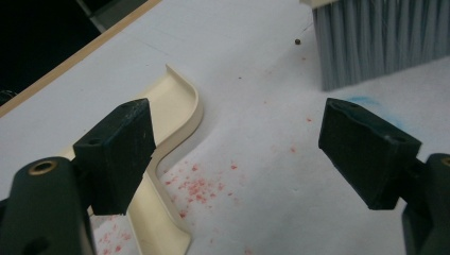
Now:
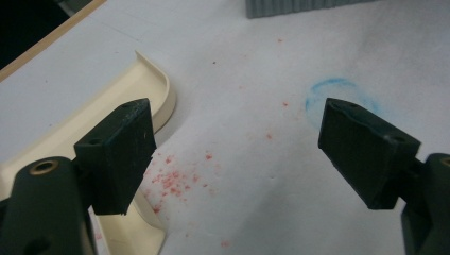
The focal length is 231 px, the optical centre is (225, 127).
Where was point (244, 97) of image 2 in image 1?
[269, 111]
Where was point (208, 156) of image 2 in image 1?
[233, 166]
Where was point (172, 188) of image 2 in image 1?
[198, 195]
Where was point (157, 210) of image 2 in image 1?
[183, 215]
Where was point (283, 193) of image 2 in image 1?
[307, 206]
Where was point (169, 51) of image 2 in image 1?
[197, 66]
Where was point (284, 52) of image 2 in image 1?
[308, 70]
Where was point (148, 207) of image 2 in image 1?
[175, 212]
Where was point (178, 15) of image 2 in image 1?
[206, 32]
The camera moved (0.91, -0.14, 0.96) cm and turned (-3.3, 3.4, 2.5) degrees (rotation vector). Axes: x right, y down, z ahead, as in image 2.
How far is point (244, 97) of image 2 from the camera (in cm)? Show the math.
Match in image 1: (269, 111)
Lens distortion: small
Corrected for the turn = (269, 111) rotated by (3.3, -3.4, -2.5) degrees = (254, 96)
Parallax in x = 254 - 244 = 10 px
Pixels from centre = 254 - 225 = 29 px
Depth = (focal length · move right - pixels from centre · move ahead) / parallax = (231 · 0.91 - 29 · 0.96) / 10 = (210.21 - 27.84) / 10 = 182.37 / 10 = 18.2 cm
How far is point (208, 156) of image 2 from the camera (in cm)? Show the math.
Match in image 1: (233, 166)
Lens distortion: small
Corrected for the turn = (233, 166) rotated by (3.3, -3.4, -2.5) degrees = (221, 152)
Parallax in x = 221 - 208 = 13 px
Pixels from centre = 221 - 225 = -4 px
Depth = (focal length · move right - pixels from centre · move ahead) / parallax = (231 · 0.91 - (-4) · 0.96) / 13 = (210.21 - (-3.84)) / 13 = 214.05 / 13 = 16.5 cm
